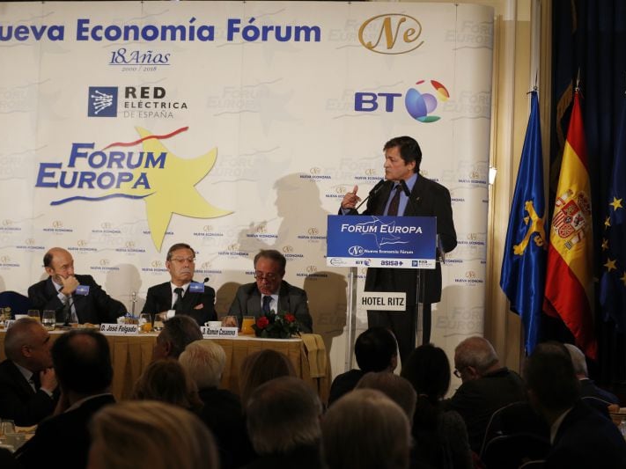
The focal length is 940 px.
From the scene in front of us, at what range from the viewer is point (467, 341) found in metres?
4.75

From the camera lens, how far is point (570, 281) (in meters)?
8.19

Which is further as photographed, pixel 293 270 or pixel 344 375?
pixel 293 270

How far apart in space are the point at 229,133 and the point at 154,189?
2.92 ft

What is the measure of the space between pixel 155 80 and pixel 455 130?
113 inches

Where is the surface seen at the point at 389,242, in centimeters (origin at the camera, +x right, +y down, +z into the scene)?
(54, 6, 659)

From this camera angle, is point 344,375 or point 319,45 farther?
point 319,45

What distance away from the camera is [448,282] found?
853cm

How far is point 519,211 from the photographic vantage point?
840 cm

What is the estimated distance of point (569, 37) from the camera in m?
8.96

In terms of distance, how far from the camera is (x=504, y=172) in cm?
895

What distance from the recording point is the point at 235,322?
6.89m

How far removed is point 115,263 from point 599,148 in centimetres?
467

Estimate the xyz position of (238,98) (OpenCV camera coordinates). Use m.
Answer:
(-0.71, -1.28, 8.86)

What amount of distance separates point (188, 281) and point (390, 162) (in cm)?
199

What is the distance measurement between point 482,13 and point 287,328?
12.3 ft

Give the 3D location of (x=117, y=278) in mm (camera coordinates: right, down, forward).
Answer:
(-1844, 415, 8849)

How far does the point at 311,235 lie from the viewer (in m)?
8.66

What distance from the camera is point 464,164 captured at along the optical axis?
336 inches

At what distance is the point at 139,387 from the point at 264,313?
171 inches
